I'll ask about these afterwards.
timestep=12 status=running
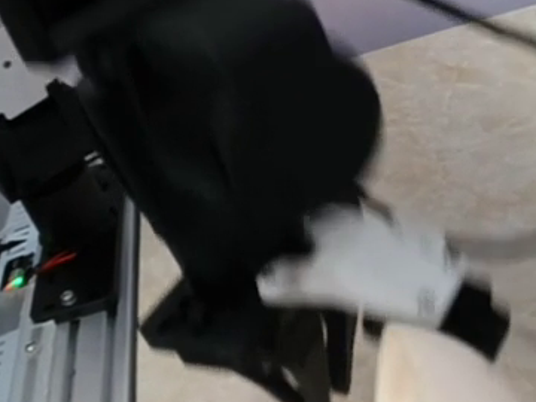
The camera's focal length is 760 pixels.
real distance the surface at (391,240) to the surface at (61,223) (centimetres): 37.2
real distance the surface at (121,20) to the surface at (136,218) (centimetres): 39.5
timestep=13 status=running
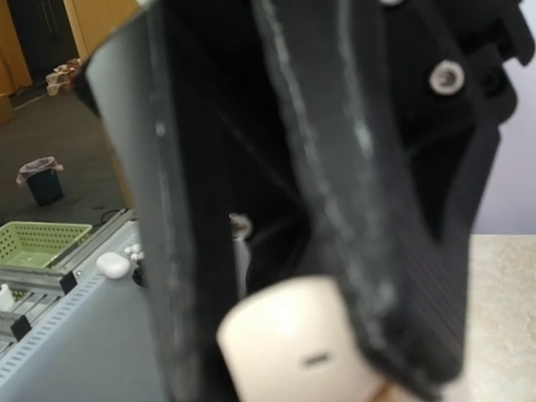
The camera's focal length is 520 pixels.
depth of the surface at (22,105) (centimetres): 506.2
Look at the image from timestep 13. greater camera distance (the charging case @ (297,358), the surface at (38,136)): surface at (38,136)
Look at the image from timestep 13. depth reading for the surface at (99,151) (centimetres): 393.3
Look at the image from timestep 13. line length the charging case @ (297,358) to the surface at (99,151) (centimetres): 412.6
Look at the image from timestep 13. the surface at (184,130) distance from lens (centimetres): 7.7
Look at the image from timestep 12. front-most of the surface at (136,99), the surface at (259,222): surface at (259,222)
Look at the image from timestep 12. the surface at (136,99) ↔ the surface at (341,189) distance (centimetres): 8.0
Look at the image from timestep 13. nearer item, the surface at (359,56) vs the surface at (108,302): surface at (359,56)
